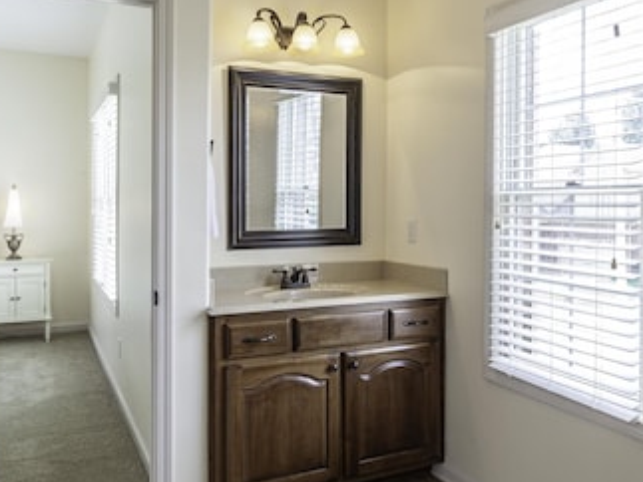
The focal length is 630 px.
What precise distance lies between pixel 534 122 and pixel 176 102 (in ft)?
4.64

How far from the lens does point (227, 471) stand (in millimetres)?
2616

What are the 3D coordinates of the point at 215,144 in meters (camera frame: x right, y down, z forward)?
(-0.50, -0.47, 3.05)

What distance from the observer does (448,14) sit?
292 centimetres

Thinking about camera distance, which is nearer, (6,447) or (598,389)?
(598,389)

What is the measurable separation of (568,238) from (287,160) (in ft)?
4.89

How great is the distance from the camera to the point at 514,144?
2549 millimetres

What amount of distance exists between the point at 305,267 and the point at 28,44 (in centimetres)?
427

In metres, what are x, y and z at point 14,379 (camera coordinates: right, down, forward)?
(-2.26, 1.02, 4.82)

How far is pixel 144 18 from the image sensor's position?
344 cm

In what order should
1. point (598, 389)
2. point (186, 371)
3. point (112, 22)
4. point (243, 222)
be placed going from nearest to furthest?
point (598, 389) < point (186, 371) < point (243, 222) < point (112, 22)

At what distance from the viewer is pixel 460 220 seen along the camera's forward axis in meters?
2.87

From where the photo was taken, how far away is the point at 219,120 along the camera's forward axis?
3.07 meters

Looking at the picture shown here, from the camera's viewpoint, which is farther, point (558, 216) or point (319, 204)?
point (319, 204)

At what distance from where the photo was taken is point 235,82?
3.07 metres

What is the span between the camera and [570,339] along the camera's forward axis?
2.28 meters

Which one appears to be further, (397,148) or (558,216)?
(397,148)

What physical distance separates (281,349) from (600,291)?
4.25ft

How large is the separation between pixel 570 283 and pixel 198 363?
4.90ft

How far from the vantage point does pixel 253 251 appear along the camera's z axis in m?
3.18

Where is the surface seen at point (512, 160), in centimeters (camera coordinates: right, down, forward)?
(80, -34, 256)

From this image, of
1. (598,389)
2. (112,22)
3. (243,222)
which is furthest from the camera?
(112,22)

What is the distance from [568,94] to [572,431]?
1241 mm
